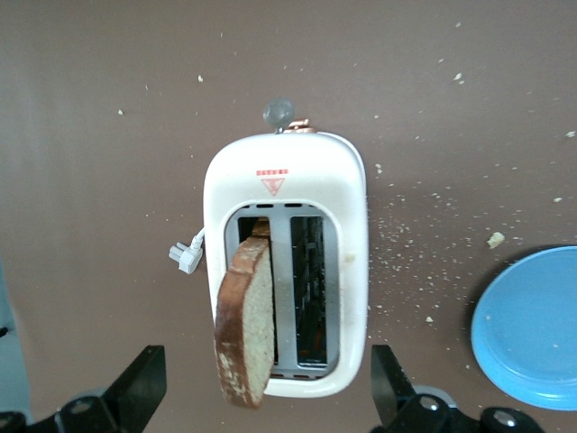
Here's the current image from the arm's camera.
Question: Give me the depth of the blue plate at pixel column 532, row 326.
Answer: Close to 405mm.

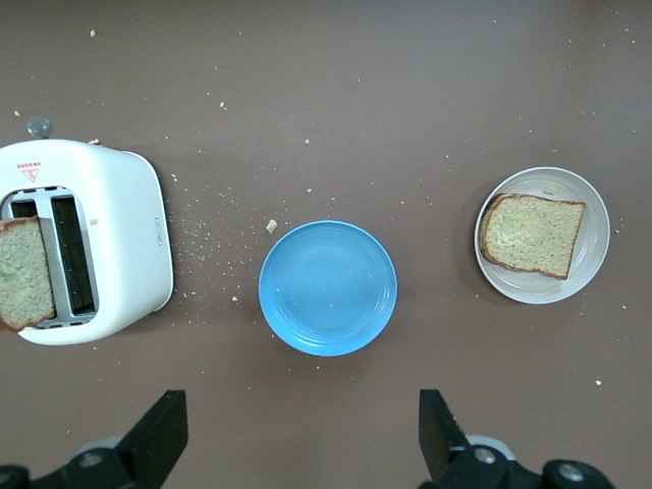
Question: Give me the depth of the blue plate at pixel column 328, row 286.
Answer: Close to 585mm.

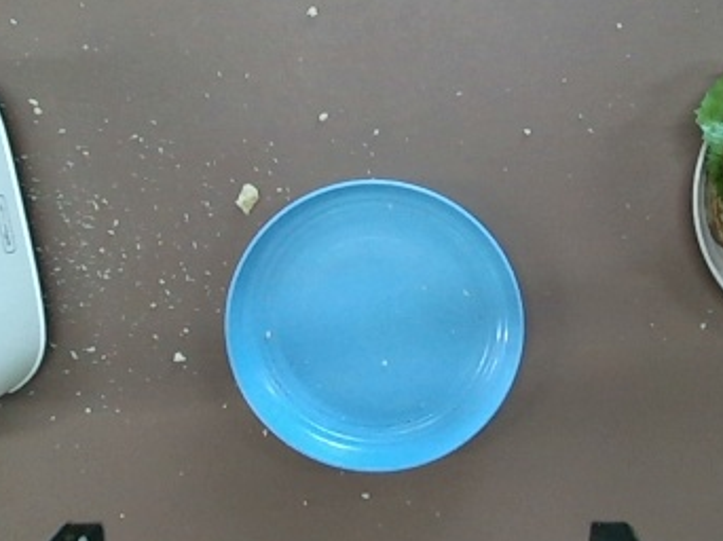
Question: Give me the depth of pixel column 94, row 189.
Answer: Close to 566mm.

